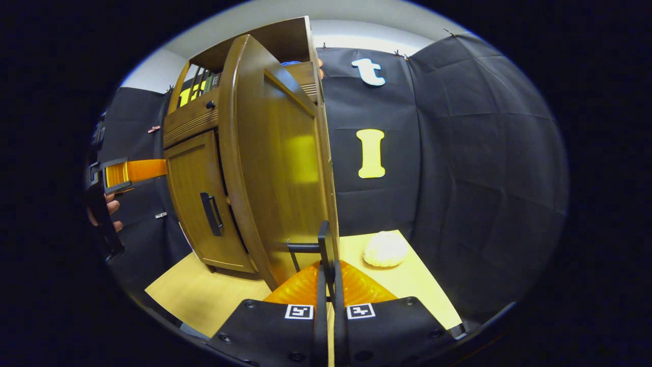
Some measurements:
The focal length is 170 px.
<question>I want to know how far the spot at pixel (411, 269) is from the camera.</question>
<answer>133 mm</answer>
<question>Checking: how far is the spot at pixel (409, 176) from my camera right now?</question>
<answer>264 mm</answer>
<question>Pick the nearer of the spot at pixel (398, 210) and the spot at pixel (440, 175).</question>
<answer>the spot at pixel (440, 175)</answer>
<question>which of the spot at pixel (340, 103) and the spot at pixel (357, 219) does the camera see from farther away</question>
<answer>the spot at pixel (357, 219)</answer>
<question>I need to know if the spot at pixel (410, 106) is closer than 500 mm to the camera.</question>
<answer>yep</answer>
